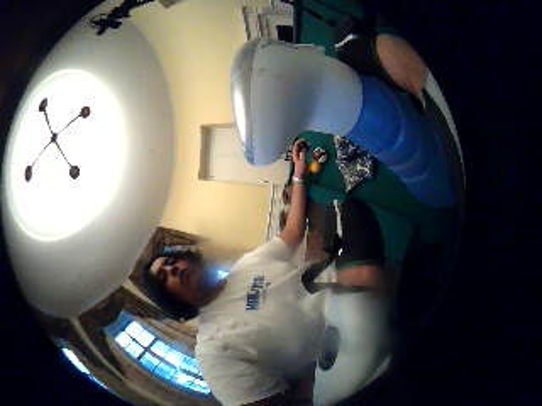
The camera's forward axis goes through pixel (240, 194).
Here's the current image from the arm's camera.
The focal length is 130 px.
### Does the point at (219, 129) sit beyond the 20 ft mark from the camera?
no

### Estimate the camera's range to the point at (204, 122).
about 10.0 ft

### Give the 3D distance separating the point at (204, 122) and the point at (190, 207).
about 7.3 ft

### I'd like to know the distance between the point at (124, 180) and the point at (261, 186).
about 10.2 ft

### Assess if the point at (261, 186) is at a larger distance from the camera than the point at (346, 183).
yes

